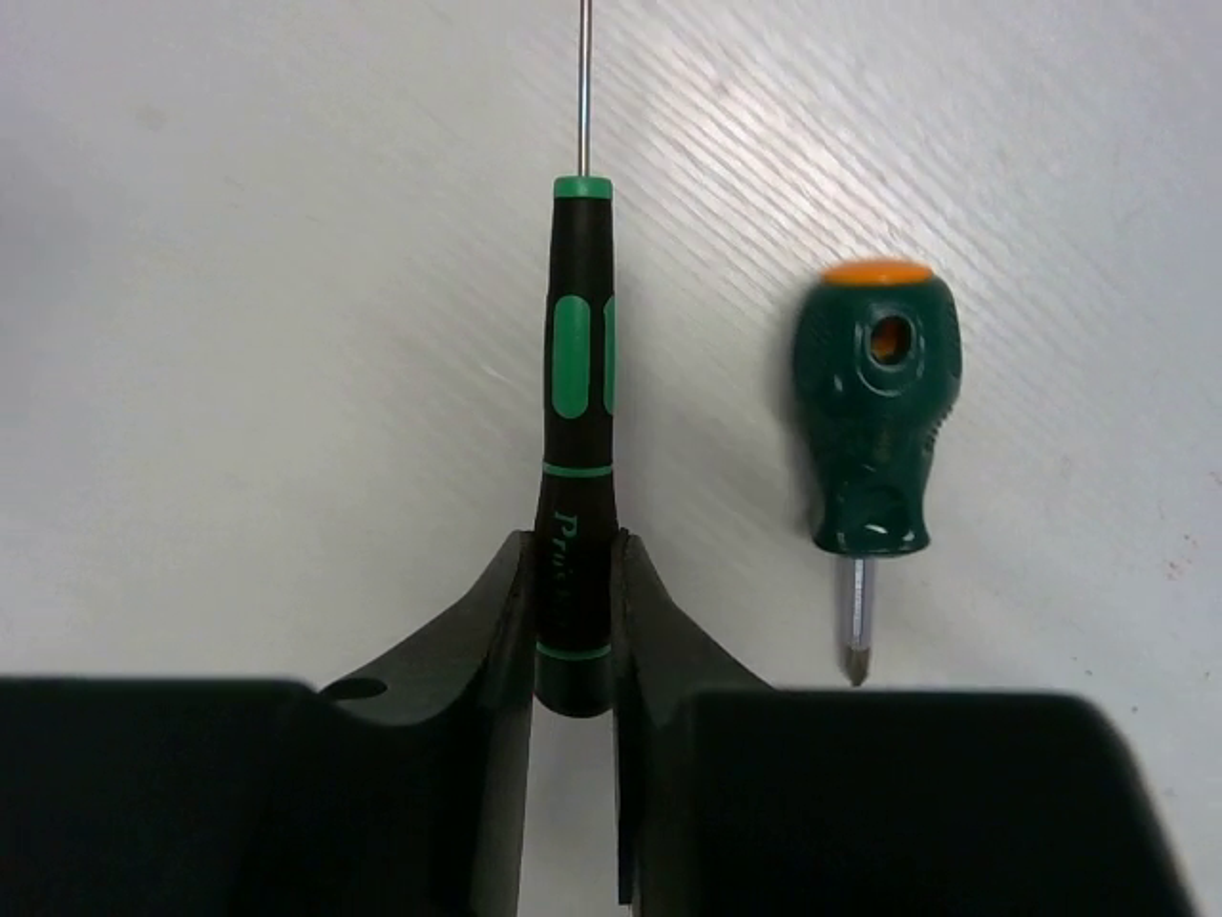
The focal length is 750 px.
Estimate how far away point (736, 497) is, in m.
0.181
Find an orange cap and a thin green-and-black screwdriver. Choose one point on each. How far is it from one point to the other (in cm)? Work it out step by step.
Orange cap: pixel (877, 274), depth ≈ 14.0 cm
Thin green-and-black screwdriver: pixel (577, 383), depth ≈ 13.0 cm
Offset in the image plane ≈ 6.0 cm
Depth offset = 14.0 - 13.0 = 1.0 cm
Total distance = sqrt(offset in the image plane^2 + depth offset^2) = sqrt(6.0^2 + 1.0^2) = 6.1 cm
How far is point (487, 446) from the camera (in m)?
0.187
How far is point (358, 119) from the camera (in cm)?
17.6
